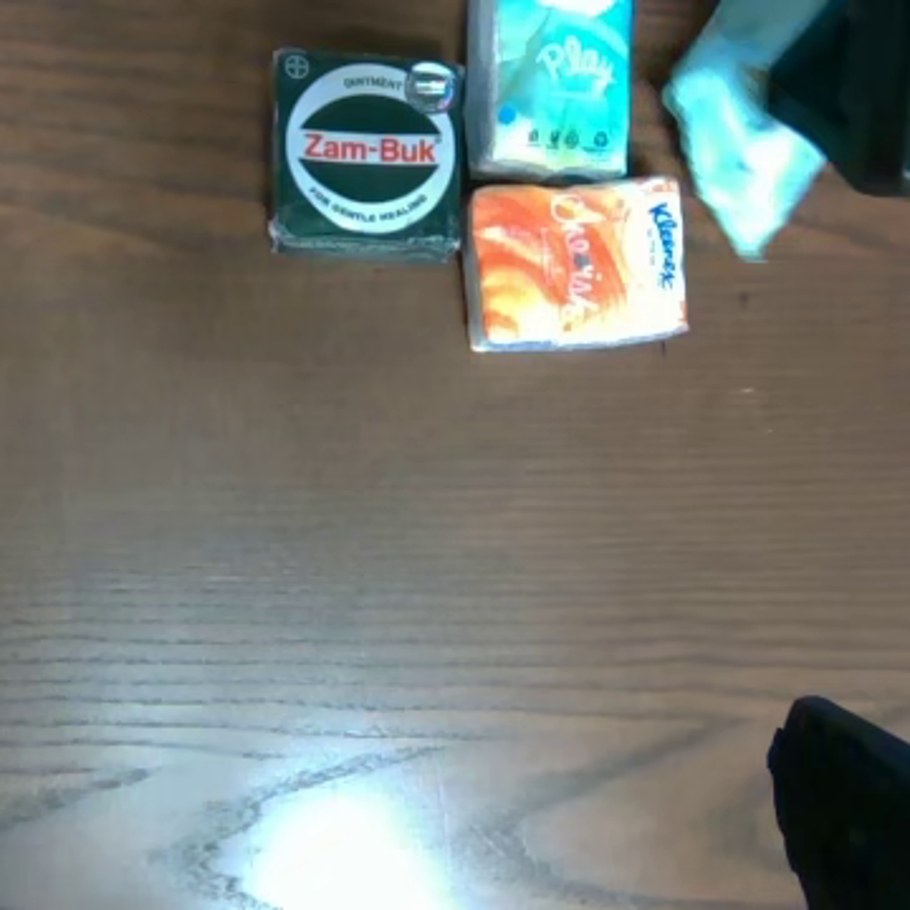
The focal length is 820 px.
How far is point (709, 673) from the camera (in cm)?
31.6
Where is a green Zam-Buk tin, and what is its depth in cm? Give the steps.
Location: (367, 109)
Endpoints: (366, 253), (369, 56)
Apparent size = √((369 − 366)² + (253 − 56)²) = 197 px
Real size ≈ 6.5 cm
Depth = focal length × real size / apparent size = 820 × 6.5 / 197 = 27.1 cm
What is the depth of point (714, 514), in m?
0.31
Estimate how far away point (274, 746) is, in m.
0.29
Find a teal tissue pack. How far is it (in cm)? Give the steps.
Location: (552, 46)
Endpoints: (468, 91), (630, 91)
Apparent size = 630 − 468 = 162 px
Real size ≈ 5.4 cm
Depth = focal length × real size / apparent size = 820 × 5.4 / 162 = 27.3 cm
